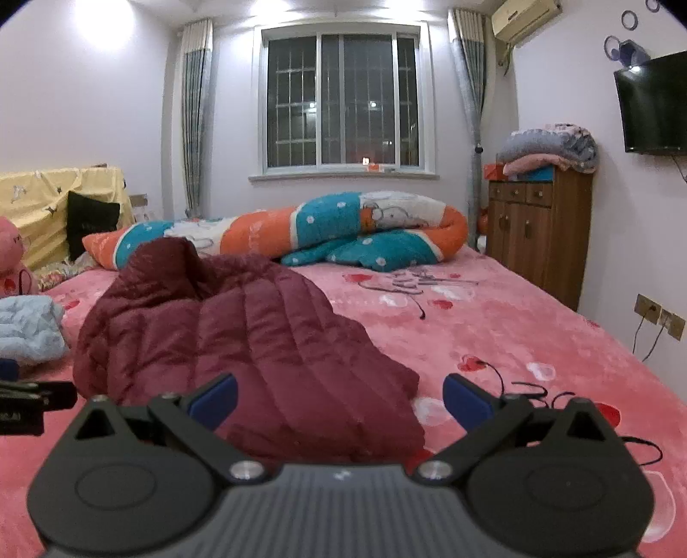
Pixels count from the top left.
Determine the distance from the wooden cabinet at x=541, y=232 to point x=529, y=347. Reply in plain English. The direct distance between the wooden cabinet at x=541, y=232 and point x=529, y=347 works out to 1.30 metres.
What's the z-distance of the wooden cabinet at x=541, y=232 from the camera? Reply in plain English. From the lens, the wooden cabinet at x=541, y=232 is about 1.40 metres away.
Point x=529, y=347 and point x=360, y=420: which one is nearer to the camera? Reply in plain English. In this photo, of point x=529, y=347 and point x=360, y=420, the one closer to the camera is point x=360, y=420.
Which has the larger depth value, point x=367, y=148 or point x=551, y=191? Reply in plain English. Measured from the camera, the farther of point x=367, y=148 and point x=551, y=191 is point x=367, y=148.
Distance of point x=367, y=148 relative to point x=357, y=58? Reply in plain English. Measured point to point, point x=357, y=58 and point x=367, y=148 are 0.81 metres apart.
